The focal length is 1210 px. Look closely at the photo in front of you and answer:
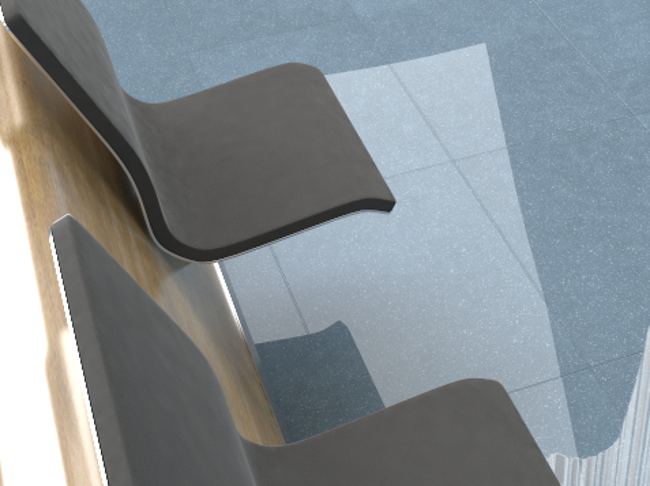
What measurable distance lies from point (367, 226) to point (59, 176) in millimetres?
1107

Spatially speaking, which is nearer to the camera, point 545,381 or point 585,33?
point 545,381

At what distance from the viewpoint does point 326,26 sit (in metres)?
3.43

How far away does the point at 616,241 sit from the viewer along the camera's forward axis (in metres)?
2.64

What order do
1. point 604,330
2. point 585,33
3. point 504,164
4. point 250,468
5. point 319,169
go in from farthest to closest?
point 585,33 > point 504,164 > point 604,330 > point 319,169 > point 250,468

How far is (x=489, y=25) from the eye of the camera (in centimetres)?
337

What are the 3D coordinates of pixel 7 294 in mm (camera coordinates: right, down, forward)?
(-375, 62, 1479)

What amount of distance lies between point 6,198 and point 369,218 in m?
1.25

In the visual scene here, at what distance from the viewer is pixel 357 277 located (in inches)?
103

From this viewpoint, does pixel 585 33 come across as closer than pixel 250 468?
No

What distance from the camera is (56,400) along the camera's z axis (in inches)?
53.1

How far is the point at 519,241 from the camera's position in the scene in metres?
2.67

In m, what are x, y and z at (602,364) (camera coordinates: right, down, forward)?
(0.55, 0.24, 2.37)

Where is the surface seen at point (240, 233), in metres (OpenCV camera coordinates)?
(-0.15, -0.02, 2.16)

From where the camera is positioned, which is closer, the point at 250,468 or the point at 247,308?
the point at 250,468

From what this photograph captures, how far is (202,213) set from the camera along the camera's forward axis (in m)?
2.22

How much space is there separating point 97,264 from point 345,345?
1.13m

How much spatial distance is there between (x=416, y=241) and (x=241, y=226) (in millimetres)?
626

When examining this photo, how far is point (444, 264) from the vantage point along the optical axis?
2.63m

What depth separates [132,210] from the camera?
210 centimetres

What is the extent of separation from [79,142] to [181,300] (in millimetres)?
310

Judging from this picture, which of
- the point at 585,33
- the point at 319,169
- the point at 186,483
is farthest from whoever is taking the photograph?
the point at 585,33

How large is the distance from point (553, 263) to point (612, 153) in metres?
0.43
